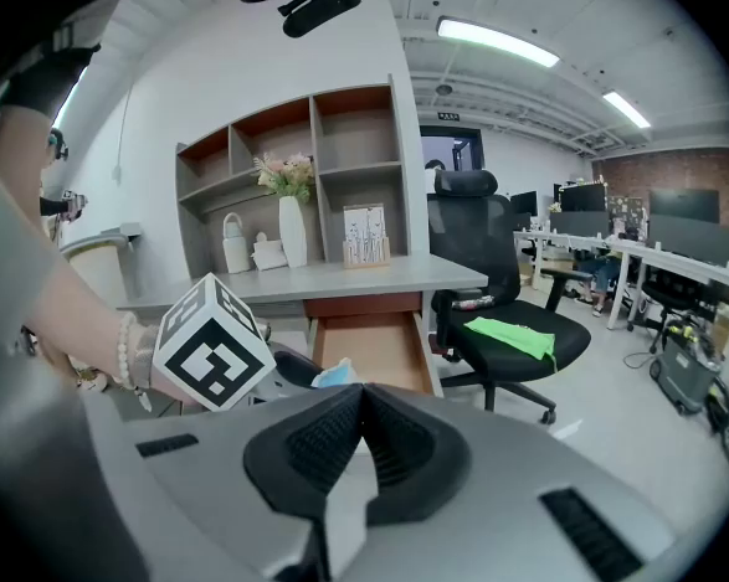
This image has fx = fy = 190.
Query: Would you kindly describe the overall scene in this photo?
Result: This is a wide-angle view of an office, seen from a gripper-mounted camera facing a grey desk with shelves and an open drawer. A black office chair stands beside the desk, and more workstations with monitors line the right side of the room. Part of a person's arm is visible on the left.
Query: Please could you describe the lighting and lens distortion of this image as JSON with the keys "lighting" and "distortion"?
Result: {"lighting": "bright indoor lighting from ceiling lights", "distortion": "strong fisheye curvature with dark corners"}
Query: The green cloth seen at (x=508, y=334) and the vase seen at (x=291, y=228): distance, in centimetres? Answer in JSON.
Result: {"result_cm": 77.3}
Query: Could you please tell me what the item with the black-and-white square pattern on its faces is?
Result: A cube with printed markers
